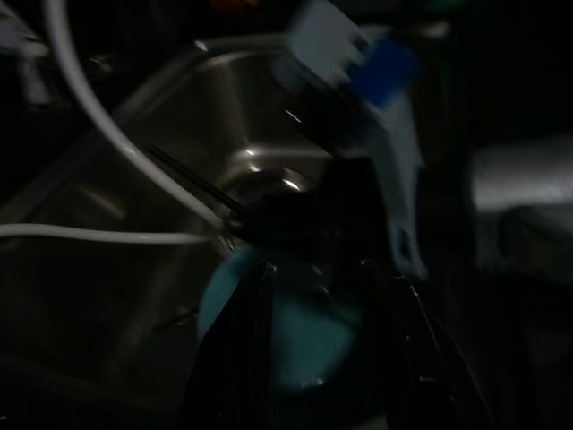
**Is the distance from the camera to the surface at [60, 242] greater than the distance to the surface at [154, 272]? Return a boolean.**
False

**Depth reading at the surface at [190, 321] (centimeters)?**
Approx. 40.5 cm.

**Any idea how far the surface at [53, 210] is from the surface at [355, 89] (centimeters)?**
Approx. 32.4 cm.

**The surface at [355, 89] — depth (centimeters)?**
Approx. 11.7 cm.

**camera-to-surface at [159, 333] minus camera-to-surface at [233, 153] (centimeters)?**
Approx. -17.6 cm.

